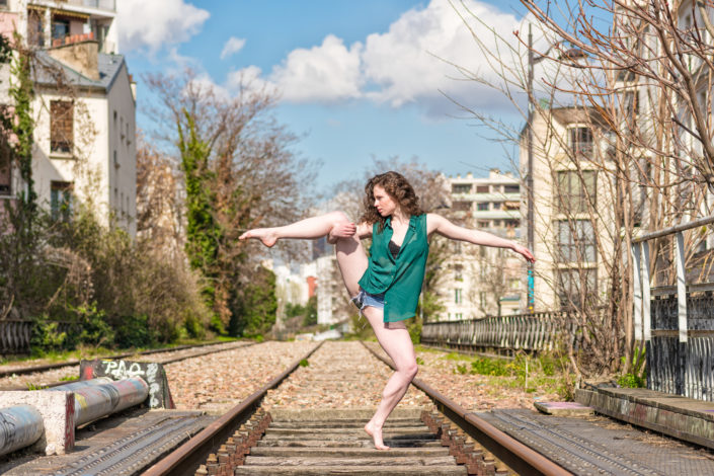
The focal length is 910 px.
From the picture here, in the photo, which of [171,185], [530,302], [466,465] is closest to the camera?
[466,465]

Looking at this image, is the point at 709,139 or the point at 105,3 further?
the point at 105,3

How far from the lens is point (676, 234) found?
25.3 ft

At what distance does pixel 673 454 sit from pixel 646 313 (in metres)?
2.52

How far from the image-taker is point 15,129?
2748 cm

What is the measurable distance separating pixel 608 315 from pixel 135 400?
5038 millimetres

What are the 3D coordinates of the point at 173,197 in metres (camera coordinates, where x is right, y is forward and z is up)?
(-12.14, 60.56, 2.65)

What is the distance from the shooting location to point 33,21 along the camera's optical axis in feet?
87.5

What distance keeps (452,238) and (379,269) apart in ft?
2.13

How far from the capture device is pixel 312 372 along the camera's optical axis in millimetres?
17984

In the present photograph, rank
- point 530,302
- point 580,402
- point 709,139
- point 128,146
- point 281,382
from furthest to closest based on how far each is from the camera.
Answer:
point 128,146
point 530,302
point 281,382
point 580,402
point 709,139

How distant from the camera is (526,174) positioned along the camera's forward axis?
10914mm

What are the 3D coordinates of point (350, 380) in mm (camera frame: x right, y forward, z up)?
(-101, 15180, -2362)

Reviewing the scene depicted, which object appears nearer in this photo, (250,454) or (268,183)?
(250,454)

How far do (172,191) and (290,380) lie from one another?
4721 centimetres

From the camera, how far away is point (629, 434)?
6.98 m

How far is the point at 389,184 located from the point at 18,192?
22.7 m

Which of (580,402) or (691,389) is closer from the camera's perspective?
(691,389)

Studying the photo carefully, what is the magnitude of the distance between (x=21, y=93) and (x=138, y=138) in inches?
1398

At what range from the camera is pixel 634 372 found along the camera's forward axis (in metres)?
9.14

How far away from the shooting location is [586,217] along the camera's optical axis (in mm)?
10547

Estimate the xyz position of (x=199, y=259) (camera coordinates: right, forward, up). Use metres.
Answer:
(-8.41, 48.66, -1.16)

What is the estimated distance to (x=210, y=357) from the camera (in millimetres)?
24391
